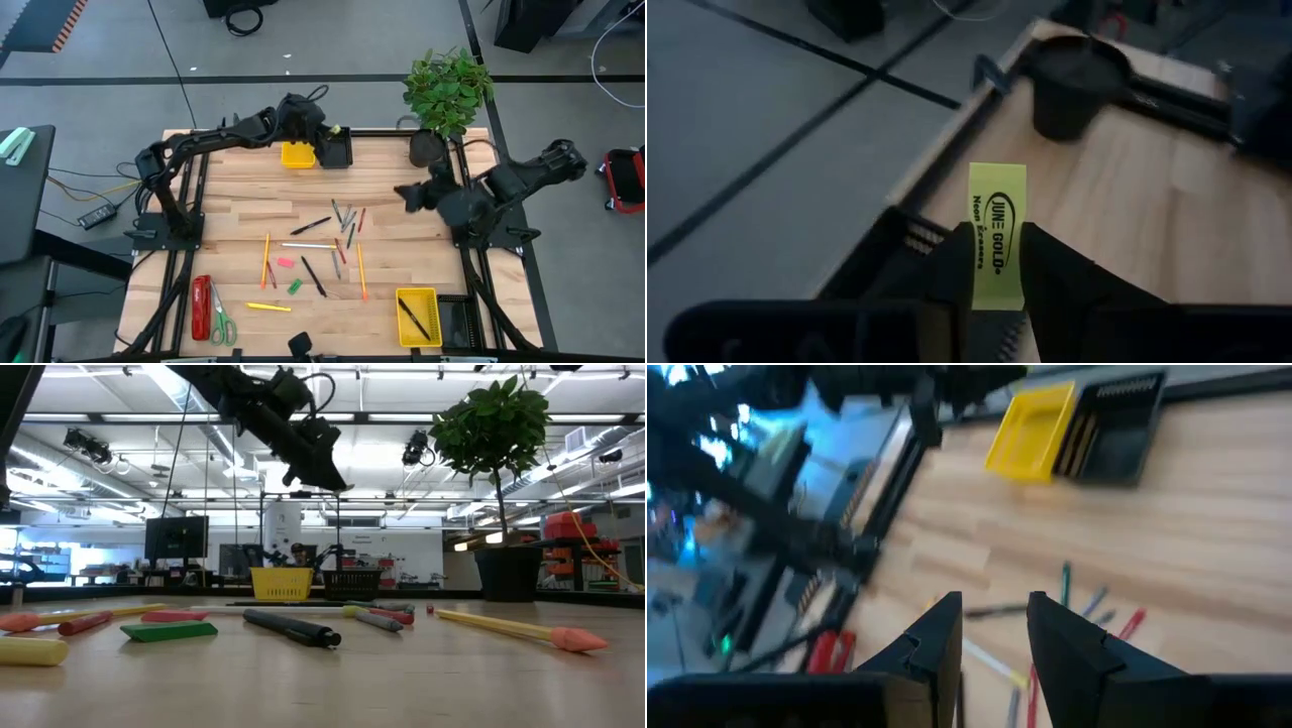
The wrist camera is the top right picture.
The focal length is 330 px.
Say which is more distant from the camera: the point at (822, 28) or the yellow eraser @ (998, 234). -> the point at (822, 28)
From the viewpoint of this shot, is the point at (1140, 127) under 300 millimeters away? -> no
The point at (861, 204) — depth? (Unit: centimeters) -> 132 centimeters
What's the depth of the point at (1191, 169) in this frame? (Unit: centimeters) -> 42 centimeters
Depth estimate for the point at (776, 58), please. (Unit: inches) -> 74 inches
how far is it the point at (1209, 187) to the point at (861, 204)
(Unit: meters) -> 1.18 meters
